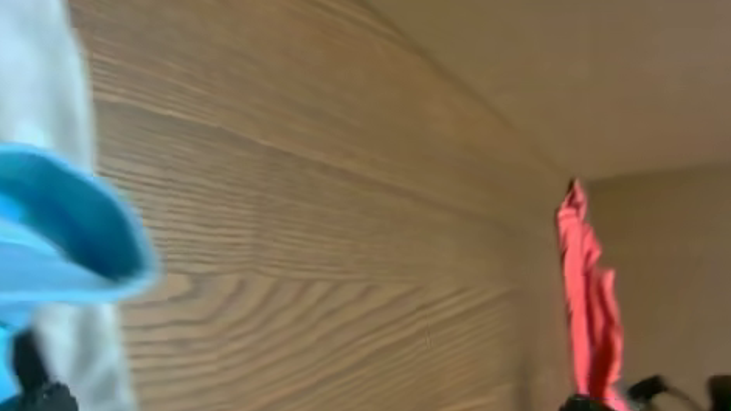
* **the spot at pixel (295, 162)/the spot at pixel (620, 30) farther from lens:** The spot at pixel (620, 30)
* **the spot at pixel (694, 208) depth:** 112.4 centimeters
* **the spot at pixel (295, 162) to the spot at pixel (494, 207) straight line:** 39.5 centimeters
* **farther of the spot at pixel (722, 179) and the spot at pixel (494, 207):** The spot at pixel (722, 179)
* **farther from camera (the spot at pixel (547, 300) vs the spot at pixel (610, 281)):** The spot at pixel (610, 281)
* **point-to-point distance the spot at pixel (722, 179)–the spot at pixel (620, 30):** 74.8 centimeters
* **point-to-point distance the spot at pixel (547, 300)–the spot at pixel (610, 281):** 23.4 centimeters
